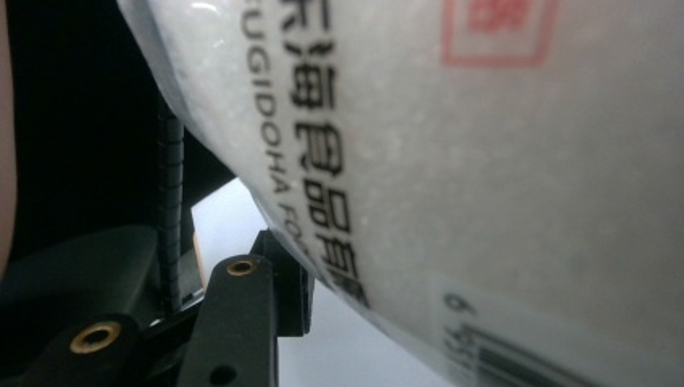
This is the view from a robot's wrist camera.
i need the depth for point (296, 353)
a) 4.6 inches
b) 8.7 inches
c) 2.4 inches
b)
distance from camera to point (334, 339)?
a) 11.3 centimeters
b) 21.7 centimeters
b)
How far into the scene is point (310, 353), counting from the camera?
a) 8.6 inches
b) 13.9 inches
a)
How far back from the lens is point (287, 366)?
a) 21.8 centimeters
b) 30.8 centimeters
a)
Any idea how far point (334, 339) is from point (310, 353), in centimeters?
1.8 centimeters
